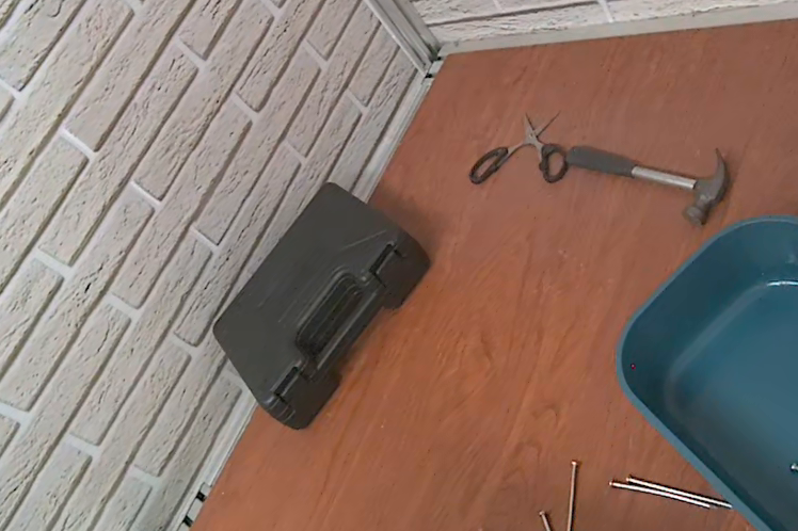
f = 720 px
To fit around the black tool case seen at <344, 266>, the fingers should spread 9.2 inches.
